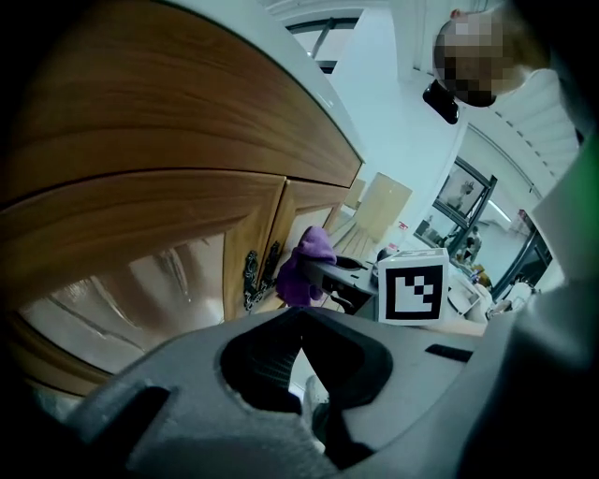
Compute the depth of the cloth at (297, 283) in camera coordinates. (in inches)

8.5 in

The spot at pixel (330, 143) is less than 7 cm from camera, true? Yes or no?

no

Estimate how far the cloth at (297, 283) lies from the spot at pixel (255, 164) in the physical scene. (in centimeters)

18.0 cm

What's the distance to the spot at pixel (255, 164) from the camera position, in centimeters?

9.1 cm

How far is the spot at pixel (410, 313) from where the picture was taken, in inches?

4.0 in

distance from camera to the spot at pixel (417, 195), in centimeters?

172.1 cm

